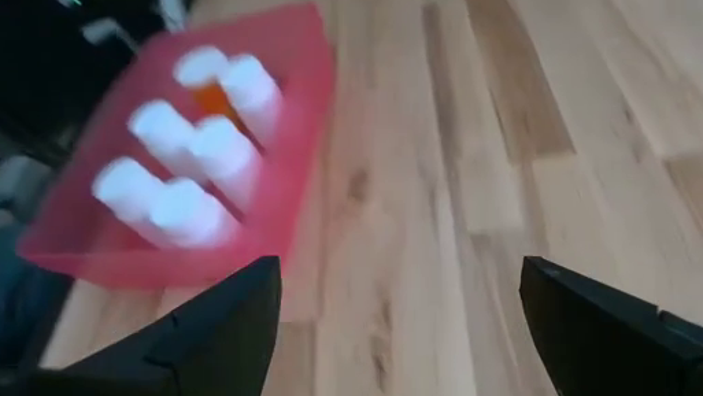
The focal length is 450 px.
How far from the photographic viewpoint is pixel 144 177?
318 mm

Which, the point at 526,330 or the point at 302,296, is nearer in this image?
the point at 526,330

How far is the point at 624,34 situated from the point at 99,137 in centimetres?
44.1

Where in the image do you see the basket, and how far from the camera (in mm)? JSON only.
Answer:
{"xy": [296, 114], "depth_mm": 353}

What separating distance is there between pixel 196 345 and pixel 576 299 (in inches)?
2.61

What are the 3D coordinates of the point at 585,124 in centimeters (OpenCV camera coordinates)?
(16.3, -5.2, 30.4)

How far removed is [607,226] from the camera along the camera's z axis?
256 millimetres

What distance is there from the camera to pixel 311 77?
38.5cm

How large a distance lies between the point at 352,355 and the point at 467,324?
0.070 meters

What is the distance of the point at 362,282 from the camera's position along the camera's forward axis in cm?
29.0

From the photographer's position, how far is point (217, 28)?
426mm

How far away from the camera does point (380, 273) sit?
0.289 metres

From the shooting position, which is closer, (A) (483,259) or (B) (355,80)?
(A) (483,259)

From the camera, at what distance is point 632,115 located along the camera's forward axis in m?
0.295

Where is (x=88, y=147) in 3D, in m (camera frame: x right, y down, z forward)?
(-0.221, -0.043, 0.376)

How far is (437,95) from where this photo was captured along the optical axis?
0.369 metres

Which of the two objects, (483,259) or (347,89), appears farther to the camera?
(347,89)

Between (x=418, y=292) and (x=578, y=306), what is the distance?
19.6cm
